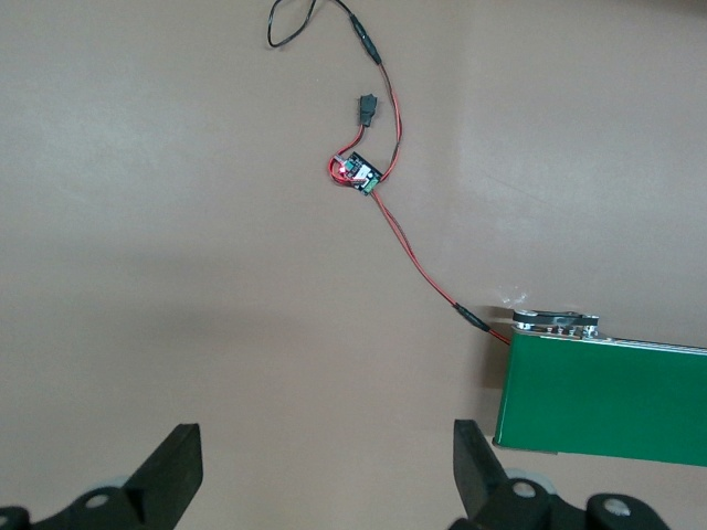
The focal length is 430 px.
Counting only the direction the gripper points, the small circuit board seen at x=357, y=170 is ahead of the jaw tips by 0.400 meters.
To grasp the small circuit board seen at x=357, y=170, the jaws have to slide right.
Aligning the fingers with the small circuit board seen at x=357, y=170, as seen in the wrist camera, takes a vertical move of 0.155 meters up.
